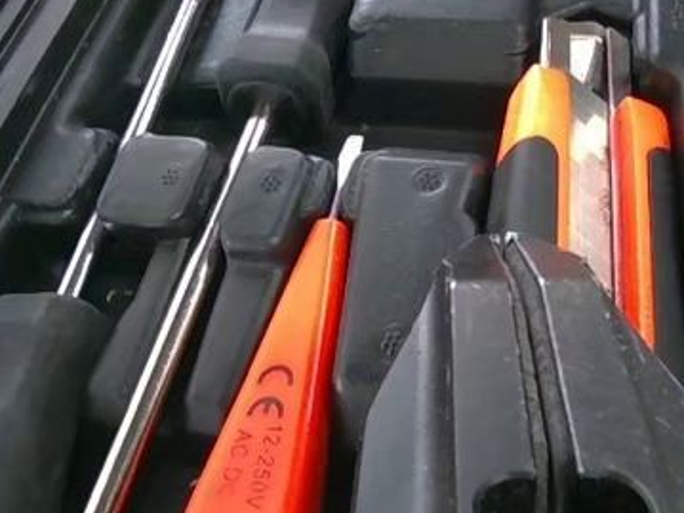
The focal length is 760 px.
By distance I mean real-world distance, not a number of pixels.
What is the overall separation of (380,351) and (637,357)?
1.67 inches

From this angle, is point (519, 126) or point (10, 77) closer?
point (519, 126)

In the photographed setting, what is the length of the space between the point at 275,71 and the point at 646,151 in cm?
6.7

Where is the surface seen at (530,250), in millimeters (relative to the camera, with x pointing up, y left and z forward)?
(1, -23, 90)

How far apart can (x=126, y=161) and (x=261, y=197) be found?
0.03 m

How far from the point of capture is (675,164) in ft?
0.38

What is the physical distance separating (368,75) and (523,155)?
0.04 metres

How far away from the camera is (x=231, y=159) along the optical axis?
5.42 inches

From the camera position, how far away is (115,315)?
0.13 metres

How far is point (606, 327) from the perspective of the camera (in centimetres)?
7.1

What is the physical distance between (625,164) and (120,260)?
0.09 m

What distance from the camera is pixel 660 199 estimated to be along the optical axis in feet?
0.36

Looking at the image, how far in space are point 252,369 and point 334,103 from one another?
0.06 m

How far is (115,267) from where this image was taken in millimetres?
134

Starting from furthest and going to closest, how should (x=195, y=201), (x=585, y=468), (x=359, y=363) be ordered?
(x=195, y=201) > (x=359, y=363) > (x=585, y=468)

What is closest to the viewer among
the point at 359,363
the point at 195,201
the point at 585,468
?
the point at 585,468

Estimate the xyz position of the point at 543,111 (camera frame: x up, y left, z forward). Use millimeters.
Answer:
(23, -32, 116)

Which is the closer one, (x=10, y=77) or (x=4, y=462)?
(x=4, y=462)

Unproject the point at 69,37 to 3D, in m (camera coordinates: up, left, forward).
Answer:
(0.043, 0.053, 0.152)

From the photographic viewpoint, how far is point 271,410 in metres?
0.10

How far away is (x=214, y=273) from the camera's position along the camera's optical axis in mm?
125

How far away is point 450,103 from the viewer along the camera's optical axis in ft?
0.46

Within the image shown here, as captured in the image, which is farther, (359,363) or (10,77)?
(10,77)
